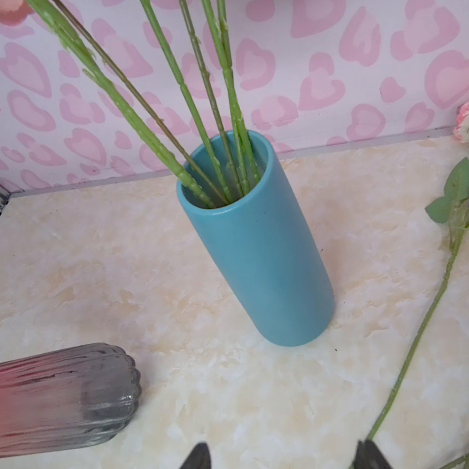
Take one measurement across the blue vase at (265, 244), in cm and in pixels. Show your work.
Real size ≈ 7.5 cm
Opposite edges: (220, 271), (305, 221)
Size in the image = √((305 - 220)² + (271 - 221)²) = 99 px
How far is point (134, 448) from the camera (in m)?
0.367
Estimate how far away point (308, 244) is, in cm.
27.4
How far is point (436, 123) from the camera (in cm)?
49.3
